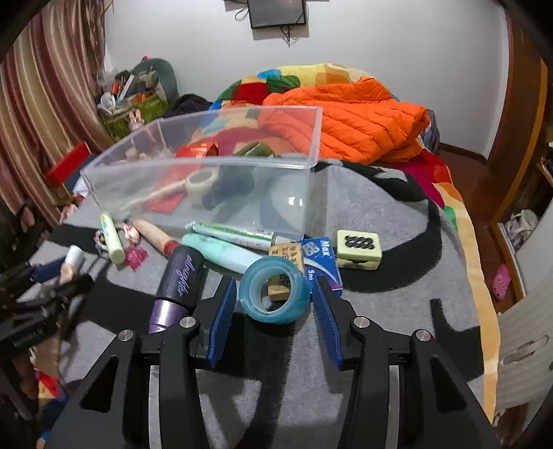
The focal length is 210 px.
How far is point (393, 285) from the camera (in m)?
0.13
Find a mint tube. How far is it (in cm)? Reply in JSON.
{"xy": [225, 254], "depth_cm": 14.9}
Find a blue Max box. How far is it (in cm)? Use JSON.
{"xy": [321, 263], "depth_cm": 14.8}
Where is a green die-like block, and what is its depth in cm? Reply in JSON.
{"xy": [359, 249], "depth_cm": 14.5}
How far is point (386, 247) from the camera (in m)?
0.16
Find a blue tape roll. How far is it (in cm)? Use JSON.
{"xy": [275, 290], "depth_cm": 12.8}
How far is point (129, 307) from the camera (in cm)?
13.1
